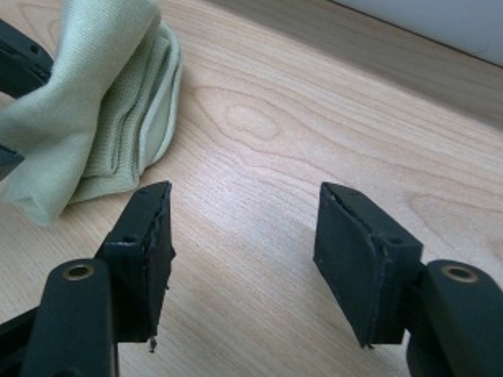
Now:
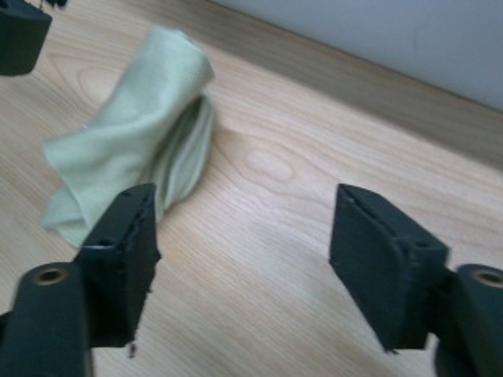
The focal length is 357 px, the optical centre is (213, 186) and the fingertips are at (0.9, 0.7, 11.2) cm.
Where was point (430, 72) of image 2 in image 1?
[428, 23]
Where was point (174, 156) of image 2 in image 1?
[144, 114]
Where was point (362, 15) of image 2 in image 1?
out of view
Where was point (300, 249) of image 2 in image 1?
[283, 211]
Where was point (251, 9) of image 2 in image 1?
out of view
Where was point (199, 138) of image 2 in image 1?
[168, 92]
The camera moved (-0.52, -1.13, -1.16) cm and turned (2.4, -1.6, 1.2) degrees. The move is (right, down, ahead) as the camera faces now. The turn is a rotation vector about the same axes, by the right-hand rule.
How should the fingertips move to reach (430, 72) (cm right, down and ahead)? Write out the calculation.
In image 1: (428, 23)
Lens distortion: small
Without the rotation = (428, 23) rotated by (-2.4, 1.6, -1.2) degrees = (434, 34)
Disparity in y = 34 - 72 = -38 px
Pixels from centre = 34 - 186 = -152 px
Depth = (focal length * move down - pixels from centre * move ahead) / disparity = (357 * (-1.13) - (-152) * (-1.16)) / (-38) = (-403.41 - 176.32) / (-38) = -579.73 / (-38) = 15.3 cm
Right of the camera = (x - centre x) * depth / focal length = (430 - 213) * 15.3 / 357 = 9.3 cm
Down from the camera = (y - centre y) * depth / focal length = (72 - 186) * 15.3 / 357 = -4.9 cm
From the fingertips = (right, down, depth) - fingertips = (9.3, -4.9, 15.3) - (0.9, 0.7, 11.2) = (8.4, -5.6, 4.1) cm
Between the fingers? no
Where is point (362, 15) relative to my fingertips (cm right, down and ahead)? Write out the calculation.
In image 1: out of view, so can't triangulate
Estimated depth ≈ 14.2 cm
Right of the camera = (x - centre x) * depth / focal length = (362 - 213) * 14.2 / 357 = 5.9 cm
Down from the camera = (y - centre y) * depth / focal length = (15 - 186) * 14.2 / 357 = -6.8 cm
From the fingertips = (right, down, depth) - fingertips = (5.9, -6.8, 14.2) - (0.9, 0.7, 11.2) = (5.0, -7.5, 3.0) cm
Between the fingers? no
